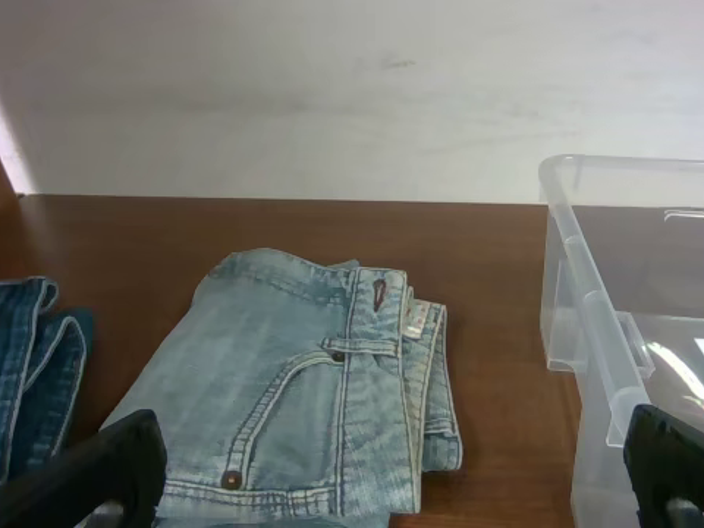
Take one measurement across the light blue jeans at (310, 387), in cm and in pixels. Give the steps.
Actual size ≈ 19.7 cm
Edges: (133, 386), (449, 389)
Apparent size = √((449 - 133)² + (389 - 386)²) = 316 px
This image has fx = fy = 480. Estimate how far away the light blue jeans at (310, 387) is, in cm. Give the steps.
Distance from the camera = focal length × actual size / apparent size = 480 × 19.7 / 316 = 29.9 cm
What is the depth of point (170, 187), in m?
0.651
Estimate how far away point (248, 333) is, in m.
0.327
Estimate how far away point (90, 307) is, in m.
0.429
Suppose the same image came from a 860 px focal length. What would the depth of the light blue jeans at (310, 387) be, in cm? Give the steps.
Distance from the camera = focal length × actual size / apparent size = 860 × 19.7 / 316 = 53.6 cm
